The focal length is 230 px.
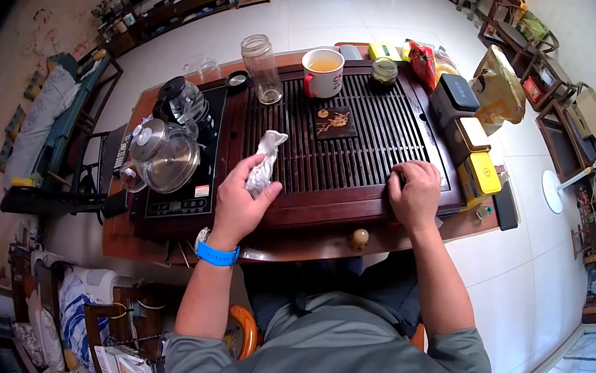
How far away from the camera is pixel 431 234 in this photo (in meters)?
0.33

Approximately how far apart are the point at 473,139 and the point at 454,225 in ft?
0.65

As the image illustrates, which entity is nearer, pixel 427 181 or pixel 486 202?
pixel 427 181

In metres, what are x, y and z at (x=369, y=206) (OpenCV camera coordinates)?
(0.126, 0.036, 0.385)

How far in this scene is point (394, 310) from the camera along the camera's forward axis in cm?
48.9

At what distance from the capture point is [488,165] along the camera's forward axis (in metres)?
0.34

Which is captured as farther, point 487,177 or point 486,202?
point 486,202

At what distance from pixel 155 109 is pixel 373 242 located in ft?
1.90

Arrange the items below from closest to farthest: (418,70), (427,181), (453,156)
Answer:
(427,181)
(453,156)
(418,70)

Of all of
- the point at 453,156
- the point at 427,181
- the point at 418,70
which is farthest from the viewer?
the point at 418,70

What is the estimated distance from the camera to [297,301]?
520 millimetres

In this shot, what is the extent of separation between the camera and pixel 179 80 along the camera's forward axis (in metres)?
0.45

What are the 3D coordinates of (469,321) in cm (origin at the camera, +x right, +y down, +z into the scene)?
(30.0, 23.9, 26.2)

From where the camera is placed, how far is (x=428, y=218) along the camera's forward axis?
0.33 metres

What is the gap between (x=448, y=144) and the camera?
1.392ft

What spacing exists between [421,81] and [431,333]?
594mm

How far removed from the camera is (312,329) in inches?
13.77

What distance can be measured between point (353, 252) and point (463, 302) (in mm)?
249

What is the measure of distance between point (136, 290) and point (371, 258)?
1.17 metres

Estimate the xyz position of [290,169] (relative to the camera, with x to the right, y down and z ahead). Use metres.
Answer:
(-0.014, -0.034, 0.453)

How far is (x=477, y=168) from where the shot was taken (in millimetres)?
340

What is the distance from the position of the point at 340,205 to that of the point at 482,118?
42.0cm

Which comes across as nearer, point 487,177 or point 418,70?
point 487,177
